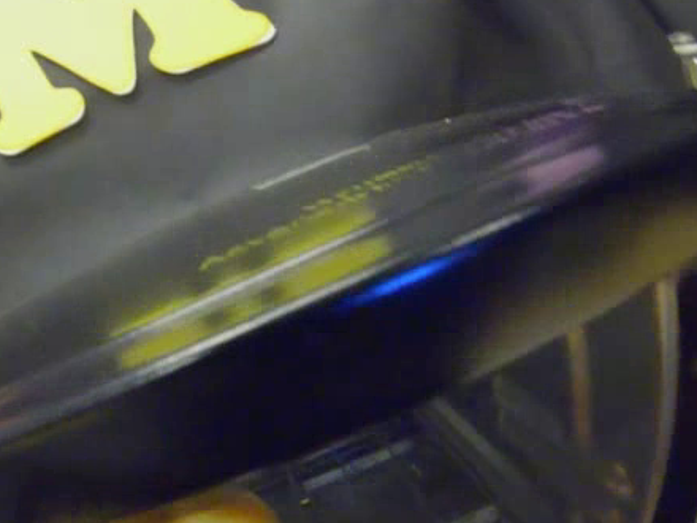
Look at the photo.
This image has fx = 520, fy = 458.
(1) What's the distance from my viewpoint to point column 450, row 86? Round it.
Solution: 0.60 meters
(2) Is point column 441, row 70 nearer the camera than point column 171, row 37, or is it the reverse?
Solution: point column 171, row 37
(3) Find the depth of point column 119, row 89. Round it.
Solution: 0.49 meters
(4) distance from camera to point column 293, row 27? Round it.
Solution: 0.55 meters
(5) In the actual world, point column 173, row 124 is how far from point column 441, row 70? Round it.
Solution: 0.34 meters
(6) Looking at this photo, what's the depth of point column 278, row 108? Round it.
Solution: 0.54 meters
